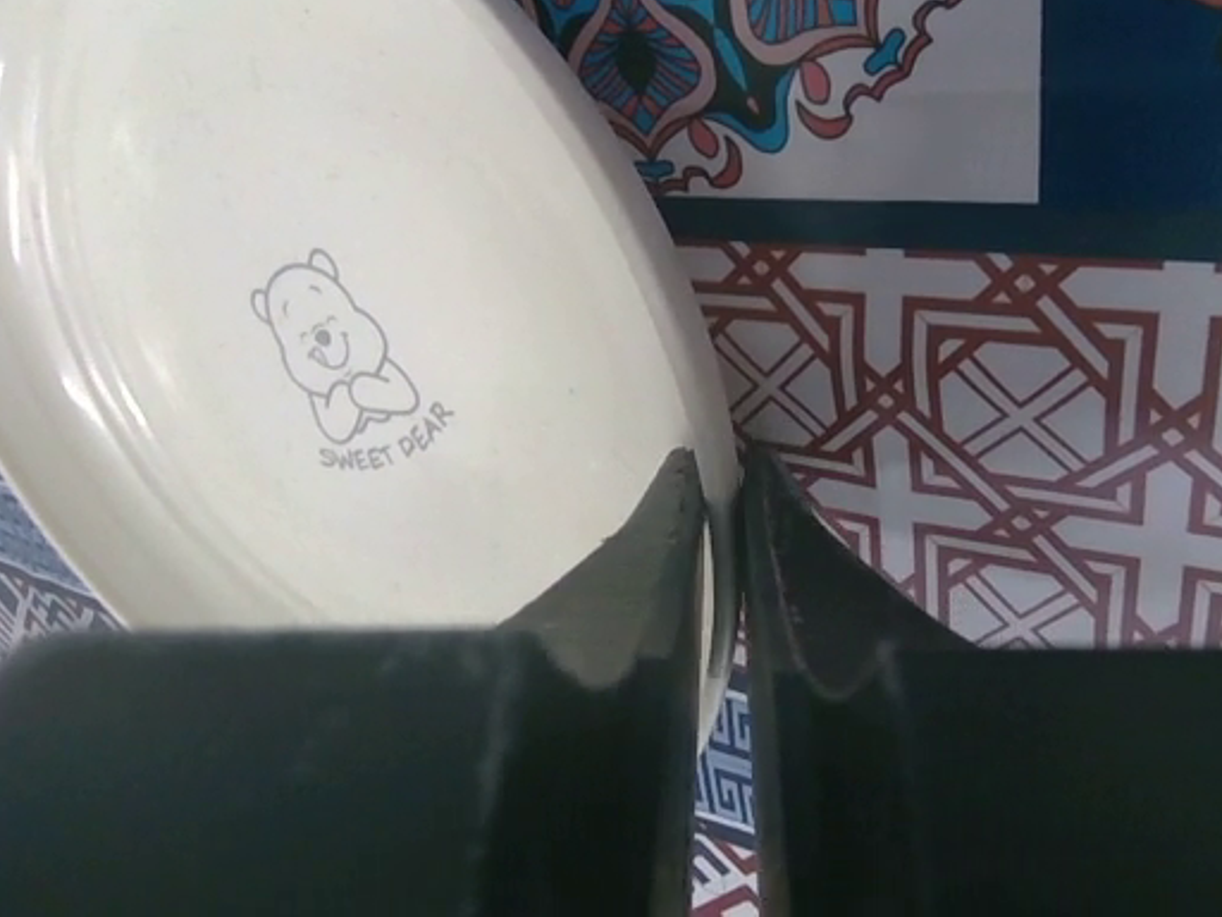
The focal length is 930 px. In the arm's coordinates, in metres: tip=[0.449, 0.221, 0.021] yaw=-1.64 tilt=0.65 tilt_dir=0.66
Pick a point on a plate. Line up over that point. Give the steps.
Plate: pixel (337, 342)
Spot straight below the gripper: (739, 453)
Error right in the picture ≈ -0.085 m
Error up in the picture ≈ 0.006 m
Picture right, in the arm's axes = (cos(yaw), sin(yaw)) = (cos(-1.64), sin(-1.64)) = (-0.069, -0.998)
Picture up, in the arm's axes = (-sin(yaw), cos(yaw)) = (0.998, -0.069)
Move = error right * picture right + error up * picture up = -0.085 * (-0.069, -0.998) + 0.006 * (0.998, -0.069) = (0.012, 0.084) m
Target = tip + move = (0.449, 0.221) + (0.012, 0.084) = (0.461, 0.305) m
Distance to move = sqrt(0.012^2 + 0.084^2) = 0.085 m
Lined up to begin with (within 0.02 m)? 0.085 >= 0.02, so no
